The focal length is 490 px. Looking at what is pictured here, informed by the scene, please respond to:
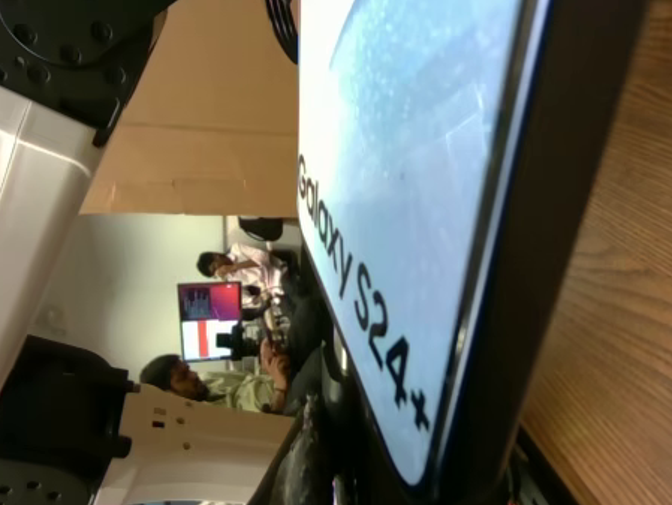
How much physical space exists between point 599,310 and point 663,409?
0.081 metres

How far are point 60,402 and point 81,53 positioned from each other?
204mm

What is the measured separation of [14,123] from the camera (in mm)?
194

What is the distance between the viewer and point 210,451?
32.2 cm

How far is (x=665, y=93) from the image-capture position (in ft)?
0.986

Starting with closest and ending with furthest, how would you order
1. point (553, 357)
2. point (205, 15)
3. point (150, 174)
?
point (553, 357)
point (205, 15)
point (150, 174)

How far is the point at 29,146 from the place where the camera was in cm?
20.0

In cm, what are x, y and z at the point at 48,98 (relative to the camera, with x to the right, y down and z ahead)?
(-10.9, -5.9, 19.0)

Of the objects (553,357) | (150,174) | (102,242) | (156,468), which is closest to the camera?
(156,468)

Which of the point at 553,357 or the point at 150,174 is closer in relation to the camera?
the point at 553,357

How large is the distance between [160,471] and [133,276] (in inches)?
150.48

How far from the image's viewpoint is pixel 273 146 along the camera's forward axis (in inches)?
34.59

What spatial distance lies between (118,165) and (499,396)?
925 millimetres

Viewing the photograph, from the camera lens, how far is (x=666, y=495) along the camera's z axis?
303 millimetres

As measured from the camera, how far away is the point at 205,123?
0.854 m

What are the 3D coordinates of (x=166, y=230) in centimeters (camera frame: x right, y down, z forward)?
(-128.6, -17.0, 377.5)

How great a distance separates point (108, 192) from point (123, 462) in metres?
0.682

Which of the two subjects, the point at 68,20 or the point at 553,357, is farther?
the point at 553,357

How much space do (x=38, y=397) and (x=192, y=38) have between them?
2.238ft

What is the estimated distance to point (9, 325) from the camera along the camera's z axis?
0.781 ft

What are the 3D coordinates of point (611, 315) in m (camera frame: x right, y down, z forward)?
(0.204, 0.047, 0.348)

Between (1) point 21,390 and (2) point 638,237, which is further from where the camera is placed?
(2) point 638,237

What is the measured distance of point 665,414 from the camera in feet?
0.996
